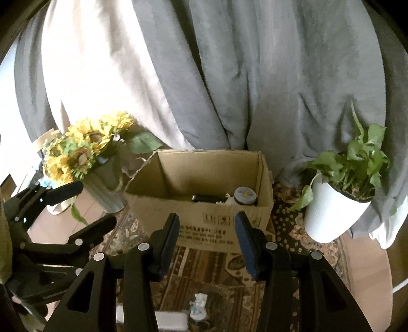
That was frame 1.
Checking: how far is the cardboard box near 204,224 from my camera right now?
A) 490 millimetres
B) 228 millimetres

B)

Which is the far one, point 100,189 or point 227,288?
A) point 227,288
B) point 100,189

B)

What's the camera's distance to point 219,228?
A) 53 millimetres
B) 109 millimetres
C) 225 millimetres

C)

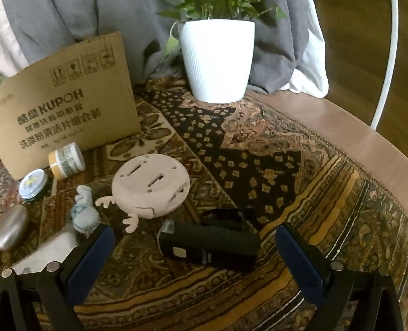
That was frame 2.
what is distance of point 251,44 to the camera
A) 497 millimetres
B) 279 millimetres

B)

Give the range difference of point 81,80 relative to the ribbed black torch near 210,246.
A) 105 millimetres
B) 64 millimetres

B)

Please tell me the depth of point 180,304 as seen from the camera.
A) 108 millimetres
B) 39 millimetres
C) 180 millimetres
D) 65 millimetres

A)

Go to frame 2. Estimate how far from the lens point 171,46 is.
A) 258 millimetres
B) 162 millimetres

A)

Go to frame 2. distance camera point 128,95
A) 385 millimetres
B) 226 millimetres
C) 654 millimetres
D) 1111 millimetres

B)

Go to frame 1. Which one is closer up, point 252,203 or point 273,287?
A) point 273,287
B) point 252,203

A)

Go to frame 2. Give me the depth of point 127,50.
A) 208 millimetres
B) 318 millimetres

B)

